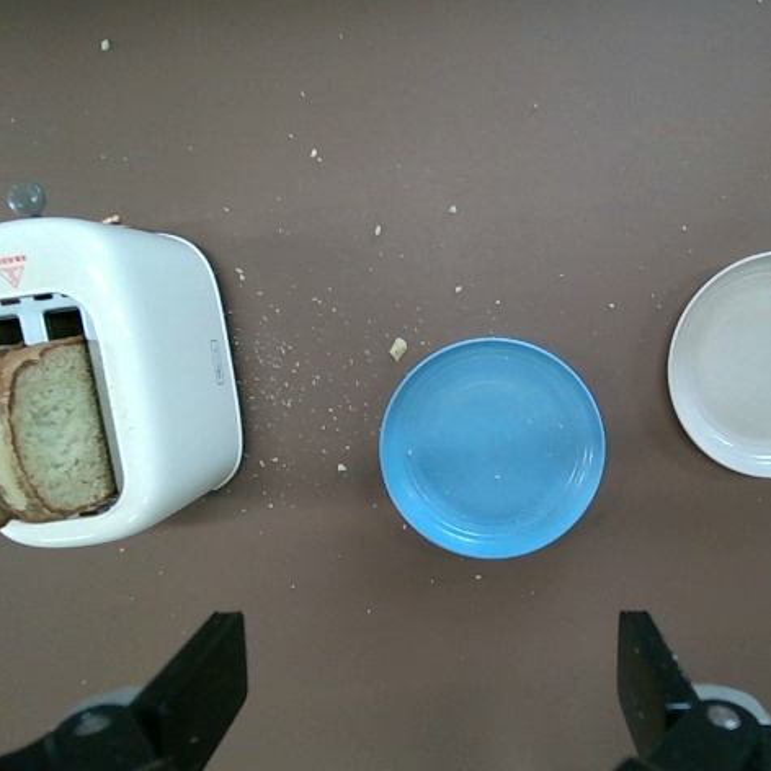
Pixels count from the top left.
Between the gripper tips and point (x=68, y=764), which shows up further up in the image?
In the image, the gripper tips appear further up.
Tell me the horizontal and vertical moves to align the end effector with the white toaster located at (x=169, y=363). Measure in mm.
Go 209 mm left and 53 mm up.
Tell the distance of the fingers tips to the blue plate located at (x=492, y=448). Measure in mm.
That's about 408 mm.
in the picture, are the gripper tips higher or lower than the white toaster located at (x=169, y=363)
The gripper tips are lower in the picture.
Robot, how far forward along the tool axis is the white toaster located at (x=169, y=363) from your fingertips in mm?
Around 292 mm forward.
